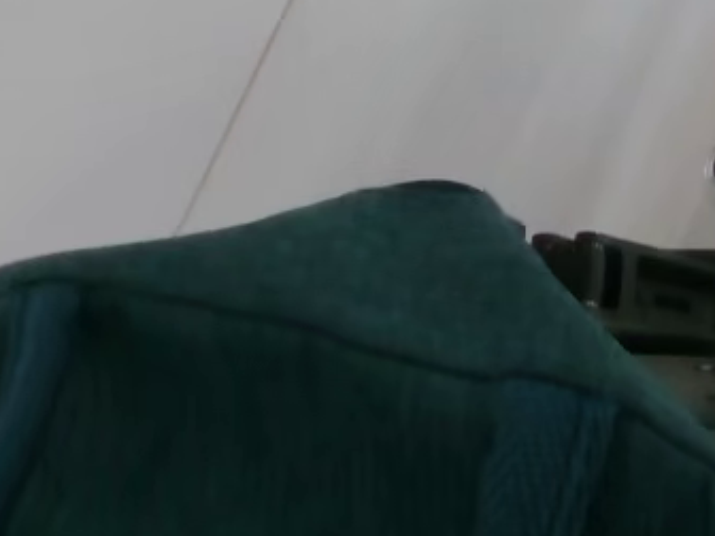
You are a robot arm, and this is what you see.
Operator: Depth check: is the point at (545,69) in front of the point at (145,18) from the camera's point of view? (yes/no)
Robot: No.
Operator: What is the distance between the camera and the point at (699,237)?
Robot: About 171.7 cm from the camera.
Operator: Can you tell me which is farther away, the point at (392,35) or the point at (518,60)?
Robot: The point at (518,60) is the farther one.
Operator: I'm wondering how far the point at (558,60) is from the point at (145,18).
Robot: Looks like 50.4 cm.
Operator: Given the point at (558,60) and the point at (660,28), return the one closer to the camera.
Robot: The point at (558,60) is in front.
